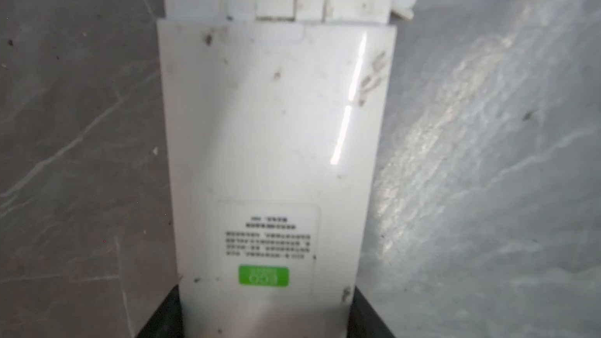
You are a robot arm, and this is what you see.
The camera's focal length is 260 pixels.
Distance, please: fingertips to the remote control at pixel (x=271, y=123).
0.06 metres

